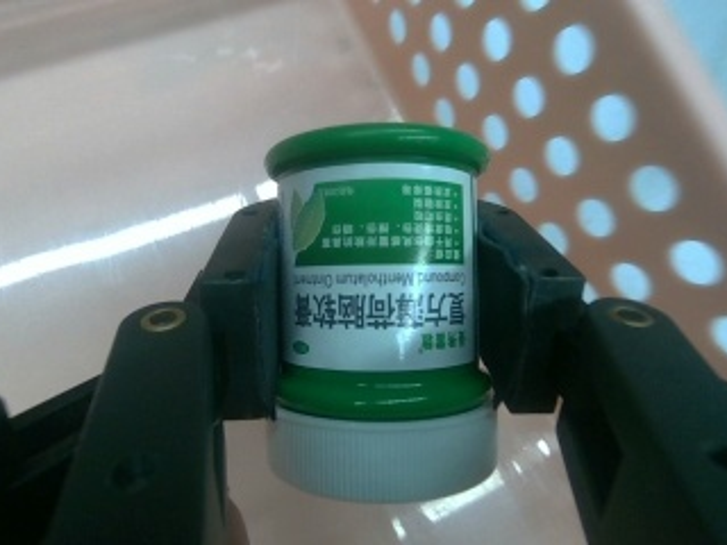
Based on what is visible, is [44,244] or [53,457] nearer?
[53,457]

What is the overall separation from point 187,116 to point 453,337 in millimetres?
109

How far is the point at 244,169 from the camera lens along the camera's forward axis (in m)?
0.147

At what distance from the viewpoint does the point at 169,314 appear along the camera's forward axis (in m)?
0.076

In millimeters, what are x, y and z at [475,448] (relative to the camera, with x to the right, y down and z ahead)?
(19, 29, 82)

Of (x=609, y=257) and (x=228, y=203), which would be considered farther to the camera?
(x=228, y=203)

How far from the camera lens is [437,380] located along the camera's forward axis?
0.271 feet

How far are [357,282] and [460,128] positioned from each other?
7.4 cm

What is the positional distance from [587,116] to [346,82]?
0.276ft

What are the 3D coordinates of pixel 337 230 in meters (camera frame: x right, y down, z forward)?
(-0.004, -0.007, 0.083)

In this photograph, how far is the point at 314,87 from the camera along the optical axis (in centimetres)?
15.6

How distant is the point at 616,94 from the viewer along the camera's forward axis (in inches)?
3.55

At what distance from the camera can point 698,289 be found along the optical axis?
0.299ft

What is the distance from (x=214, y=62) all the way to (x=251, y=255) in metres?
0.098

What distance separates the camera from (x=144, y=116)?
0.475ft

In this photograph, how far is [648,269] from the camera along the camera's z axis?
0.099 meters

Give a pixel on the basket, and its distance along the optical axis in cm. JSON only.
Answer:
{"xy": [591, 148], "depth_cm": 10.0}

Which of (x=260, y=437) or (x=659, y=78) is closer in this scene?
(x=659, y=78)
